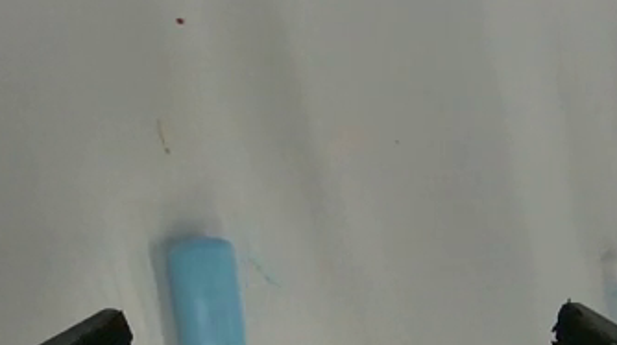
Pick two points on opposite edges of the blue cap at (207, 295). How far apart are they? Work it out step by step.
Physical size: about 2.6 cm
Edges: (173, 300), (239, 292)
Size in the image = sqrt((239 - 173)^2 + (300 - 292)^2) = 66 px
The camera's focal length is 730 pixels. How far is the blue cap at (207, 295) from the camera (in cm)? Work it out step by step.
Distance = focal length * physical size / size in the image = 730 * 2.6 / 66 = 28.8 cm
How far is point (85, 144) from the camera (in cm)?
25.9
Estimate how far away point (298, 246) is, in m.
0.308
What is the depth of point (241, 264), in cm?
29.5
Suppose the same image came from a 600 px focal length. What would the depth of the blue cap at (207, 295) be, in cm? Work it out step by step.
Distance = focal length * physical size / size in the image = 600 * 2.6 / 66 = 23.6 cm
